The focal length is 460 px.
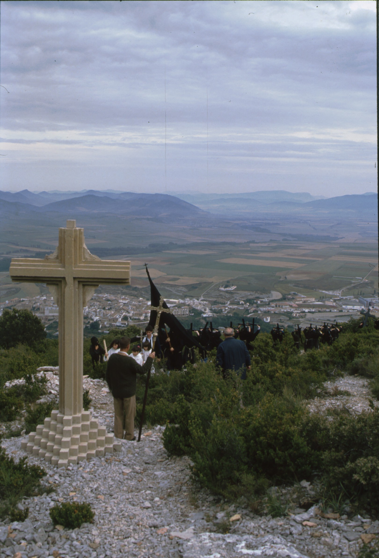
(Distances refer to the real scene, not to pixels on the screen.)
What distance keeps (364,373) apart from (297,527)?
18.8 ft

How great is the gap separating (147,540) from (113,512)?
56 centimetres

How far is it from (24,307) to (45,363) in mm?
17035

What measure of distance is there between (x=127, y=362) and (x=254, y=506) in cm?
258

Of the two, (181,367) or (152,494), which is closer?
(152,494)

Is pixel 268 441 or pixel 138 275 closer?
pixel 268 441

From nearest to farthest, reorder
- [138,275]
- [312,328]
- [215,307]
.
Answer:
[312,328] < [215,307] < [138,275]

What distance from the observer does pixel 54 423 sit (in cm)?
554

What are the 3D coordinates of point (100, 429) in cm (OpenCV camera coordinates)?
(-109, 183, 553)

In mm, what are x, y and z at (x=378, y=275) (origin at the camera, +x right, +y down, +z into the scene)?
(3142, -60, 7562)

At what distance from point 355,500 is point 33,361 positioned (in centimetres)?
767

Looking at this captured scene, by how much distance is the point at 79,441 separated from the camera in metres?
5.41

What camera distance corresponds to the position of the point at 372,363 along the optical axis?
8.57 meters

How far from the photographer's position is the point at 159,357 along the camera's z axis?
943cm

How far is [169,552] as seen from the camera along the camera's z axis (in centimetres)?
346

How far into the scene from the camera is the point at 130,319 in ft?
82.5

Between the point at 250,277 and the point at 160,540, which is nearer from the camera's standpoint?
the point at 160,540

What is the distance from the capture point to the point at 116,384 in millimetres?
5906

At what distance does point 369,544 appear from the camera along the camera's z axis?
3.26m

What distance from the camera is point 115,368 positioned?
5.88 m

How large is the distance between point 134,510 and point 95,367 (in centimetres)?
510

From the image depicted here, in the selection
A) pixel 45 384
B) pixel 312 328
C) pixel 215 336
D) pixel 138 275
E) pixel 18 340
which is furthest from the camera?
pixel 138 275

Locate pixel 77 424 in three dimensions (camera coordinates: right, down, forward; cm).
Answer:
(-135, 176, 551)
